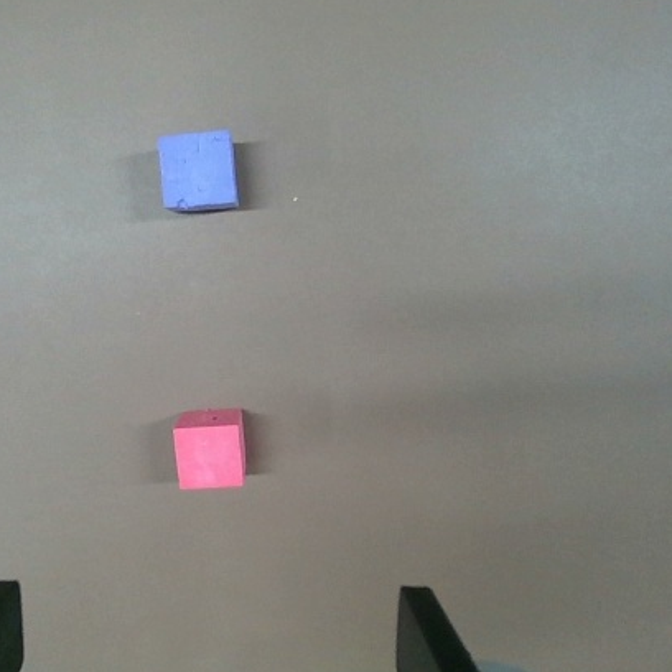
Turn the image upside down: which of the red-pink cube at (206, 435) or the purple-blue cube at (200, 183) would now appear lower?
Answer:
The purple-blue cube.
Suppose someone pokes the red-pink cube at (206, 435) so it slides left in the picture; does it go toward the centre or away from the centre of the frame?
Answer:
Away from the centre.
If air were blown at the red-pink cube at (206, 435) from the outside inward toward the photo's middle, which way would the red-pink cube at (206, 435) be pushed, left or right?
Answer:
Right.
